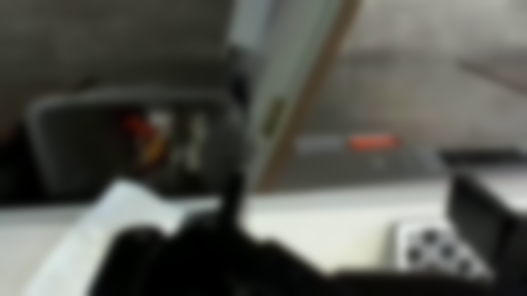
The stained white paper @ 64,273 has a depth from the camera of 444 millimetres.
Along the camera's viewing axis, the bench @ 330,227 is 417 millimetres out.
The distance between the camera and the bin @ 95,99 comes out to 679 millimetres.
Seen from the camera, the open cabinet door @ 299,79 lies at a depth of 473 millimetres.
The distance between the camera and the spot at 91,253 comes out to 434 millimetres.
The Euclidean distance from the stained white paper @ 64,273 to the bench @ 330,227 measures 312 millimetres.
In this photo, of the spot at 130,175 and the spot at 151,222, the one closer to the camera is the spot at 151,222.
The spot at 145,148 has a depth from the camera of 938 millimetres.
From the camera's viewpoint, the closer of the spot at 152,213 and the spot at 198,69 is the spot at 152,213.
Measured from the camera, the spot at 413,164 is 555 millimetres away.
